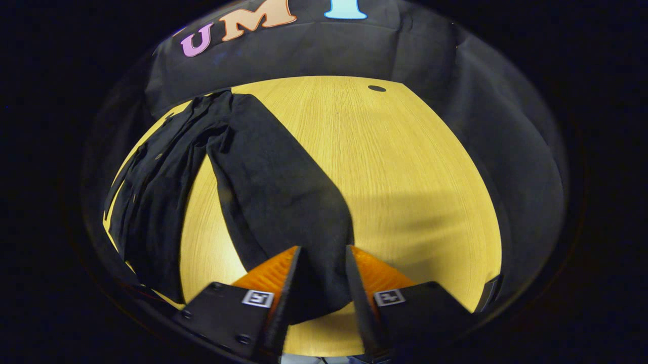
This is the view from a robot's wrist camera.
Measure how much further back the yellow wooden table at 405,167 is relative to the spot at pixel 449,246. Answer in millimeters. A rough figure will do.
Approximately 64 mm
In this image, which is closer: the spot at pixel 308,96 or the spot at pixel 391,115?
The spot at pixel 391,115
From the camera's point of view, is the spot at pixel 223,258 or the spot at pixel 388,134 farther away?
The spot at pixel 388,134
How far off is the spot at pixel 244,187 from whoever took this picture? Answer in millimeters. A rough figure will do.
Approximately 192 mm
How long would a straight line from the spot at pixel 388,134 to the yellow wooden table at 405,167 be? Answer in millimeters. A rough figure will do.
Approximately 84 mm
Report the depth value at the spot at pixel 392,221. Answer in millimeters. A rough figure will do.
Approximately 174 mm
